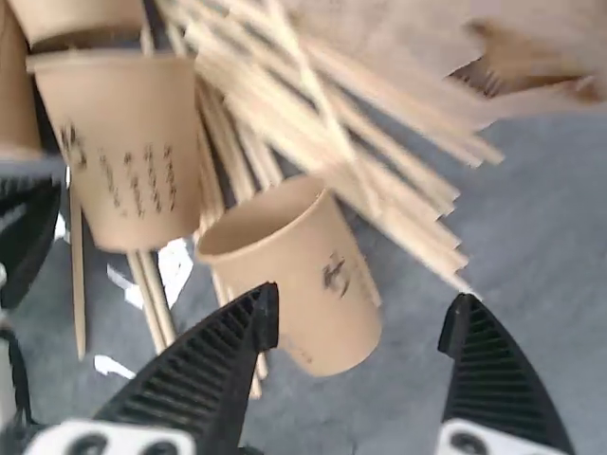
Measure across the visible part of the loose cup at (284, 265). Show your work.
Real size ≈ 10.7 cm
Edge pixels: (250, 200), (342, 372)
Size in pixels = sqrt((342 - 250)^2 + (372 - 200)^2) = 195 px
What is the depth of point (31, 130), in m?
0.24
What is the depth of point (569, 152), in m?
0.25
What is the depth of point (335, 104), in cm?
24.7
